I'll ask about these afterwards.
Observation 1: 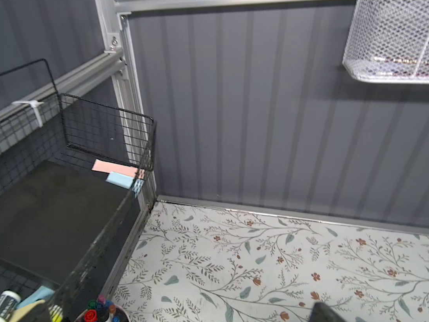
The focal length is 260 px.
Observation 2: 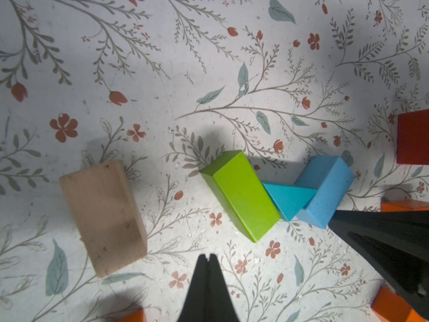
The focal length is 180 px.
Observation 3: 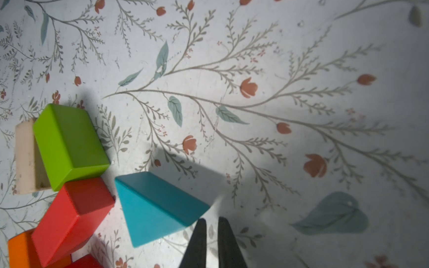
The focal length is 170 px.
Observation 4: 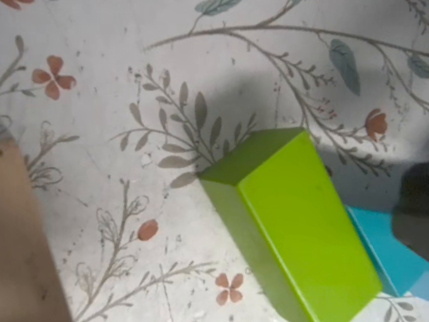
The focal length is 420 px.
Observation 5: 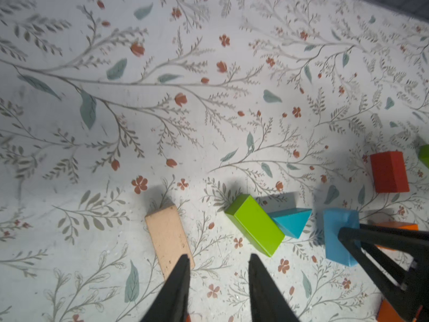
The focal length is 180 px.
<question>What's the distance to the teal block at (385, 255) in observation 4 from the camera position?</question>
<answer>About 14.7 cm</answer>
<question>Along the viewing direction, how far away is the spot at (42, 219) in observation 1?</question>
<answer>About 26.2 cm</answer>
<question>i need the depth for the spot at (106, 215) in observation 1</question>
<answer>About 28.8 cm</answer>
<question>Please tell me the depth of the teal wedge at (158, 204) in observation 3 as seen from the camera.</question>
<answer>About 9.2 cm</answer>
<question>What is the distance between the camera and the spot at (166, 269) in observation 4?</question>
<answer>About 14.4 cm</answer>
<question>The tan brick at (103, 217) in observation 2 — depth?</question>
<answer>About 9.9 cm</answer>
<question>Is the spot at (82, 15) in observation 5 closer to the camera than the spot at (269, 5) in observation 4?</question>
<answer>No</answer>
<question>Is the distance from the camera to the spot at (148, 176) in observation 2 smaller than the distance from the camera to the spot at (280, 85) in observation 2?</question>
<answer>Yes</answer>
